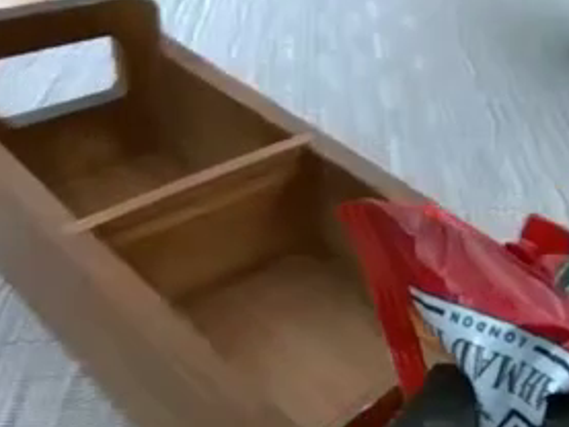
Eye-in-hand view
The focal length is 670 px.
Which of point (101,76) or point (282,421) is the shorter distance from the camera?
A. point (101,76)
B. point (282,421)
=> B.
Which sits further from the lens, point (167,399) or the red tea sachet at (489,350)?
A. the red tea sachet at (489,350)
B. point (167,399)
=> B.
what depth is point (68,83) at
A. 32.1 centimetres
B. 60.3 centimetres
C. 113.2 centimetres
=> A.
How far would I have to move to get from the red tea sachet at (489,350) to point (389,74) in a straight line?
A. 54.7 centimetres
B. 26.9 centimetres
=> B.
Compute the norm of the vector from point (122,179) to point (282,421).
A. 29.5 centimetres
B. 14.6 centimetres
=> B.
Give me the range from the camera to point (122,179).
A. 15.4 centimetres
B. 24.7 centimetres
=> B.
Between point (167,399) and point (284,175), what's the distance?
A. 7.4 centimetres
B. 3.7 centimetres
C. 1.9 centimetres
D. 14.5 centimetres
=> A.
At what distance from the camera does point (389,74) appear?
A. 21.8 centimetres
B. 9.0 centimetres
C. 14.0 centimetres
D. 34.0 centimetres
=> D.
